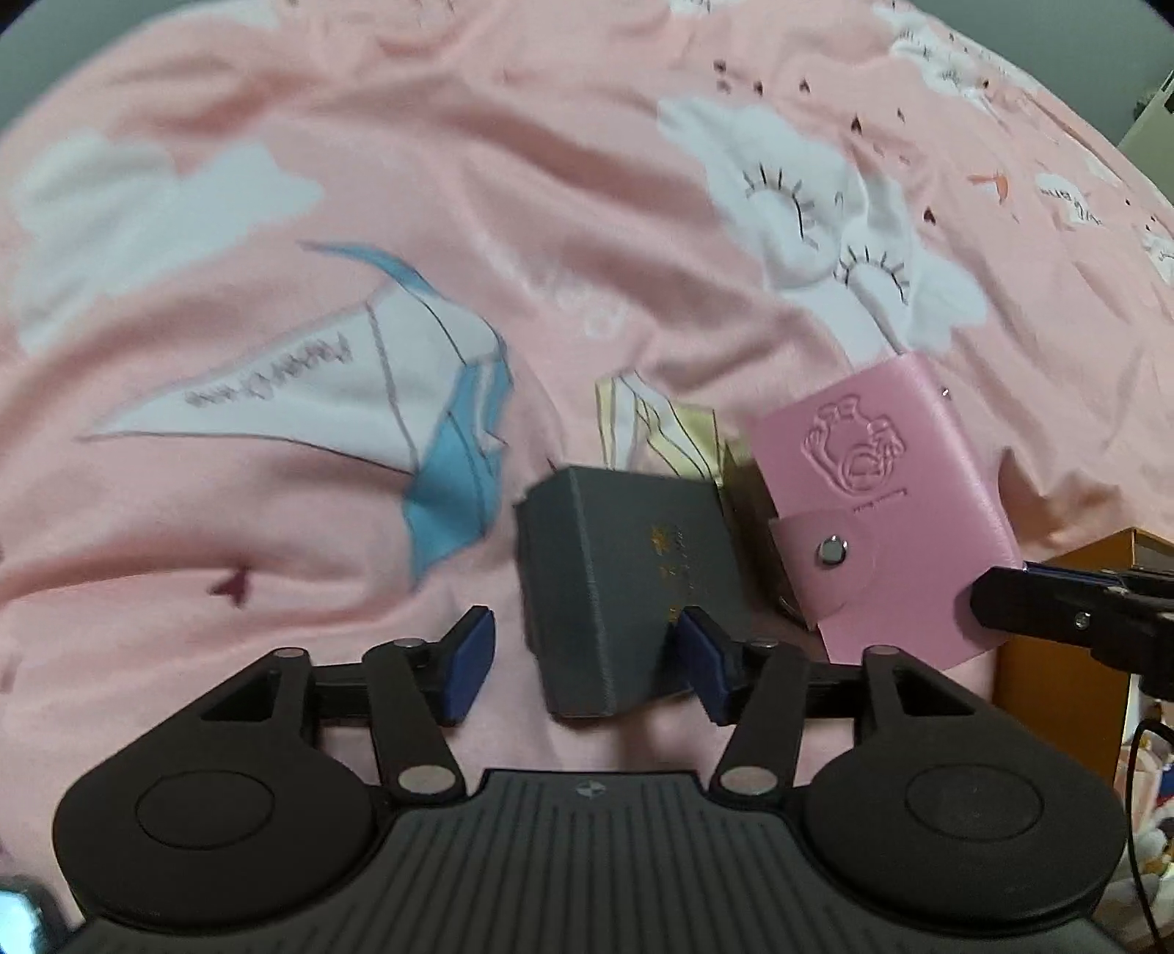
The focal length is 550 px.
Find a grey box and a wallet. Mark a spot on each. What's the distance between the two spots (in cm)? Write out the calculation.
Grey box: at (624, 580), depth ≈ 13.6 cm
Wallet: at (881, 514), depth ≈ 14.9 cm
Offset in the image plane ≈ 8.2 cm
Depth offset = 14.9 − 13.6 = 1.3 cm
Straight-line distance = √(offset in the image plane² + depth offset²) = √(8.2² + 1.3²) = 8.3 cm
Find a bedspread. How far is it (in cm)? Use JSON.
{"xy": [294, 221], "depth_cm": 14.0}
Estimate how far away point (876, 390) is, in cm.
15.4
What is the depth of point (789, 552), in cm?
16.2
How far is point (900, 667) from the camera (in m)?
0.08
